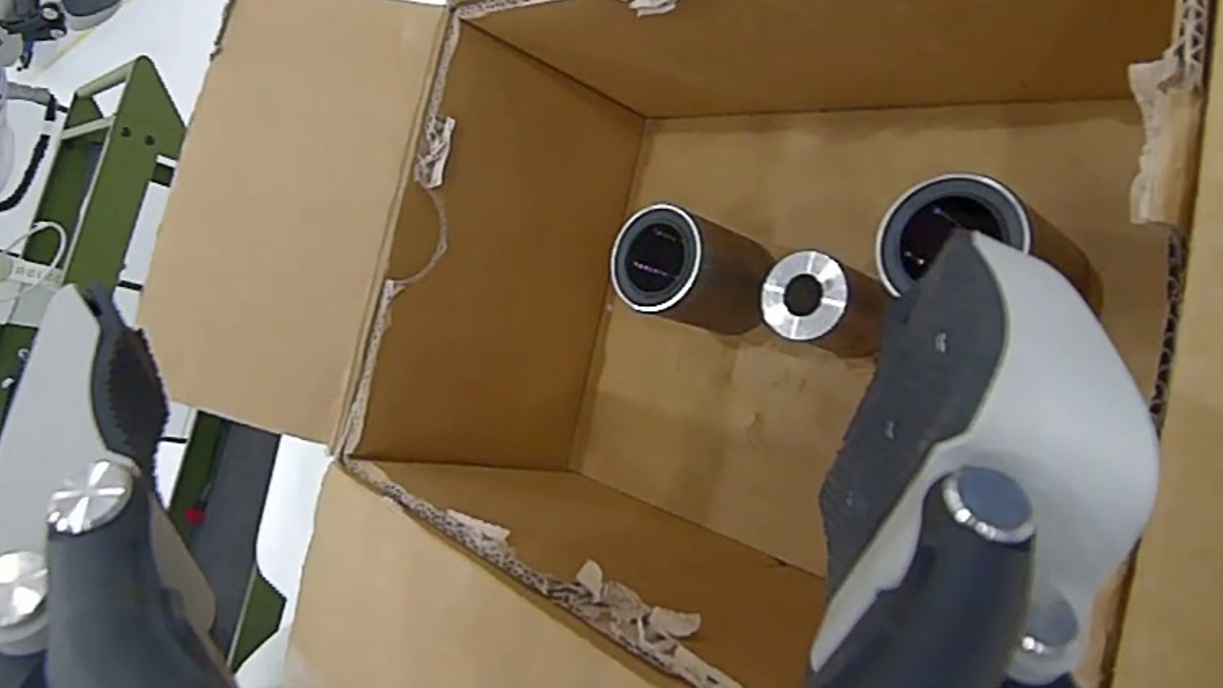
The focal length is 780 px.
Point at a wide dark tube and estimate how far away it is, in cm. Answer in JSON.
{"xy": [723, 294], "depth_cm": 35.7}
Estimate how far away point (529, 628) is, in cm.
25.5
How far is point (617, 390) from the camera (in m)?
0.450
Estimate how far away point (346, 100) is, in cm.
38.8
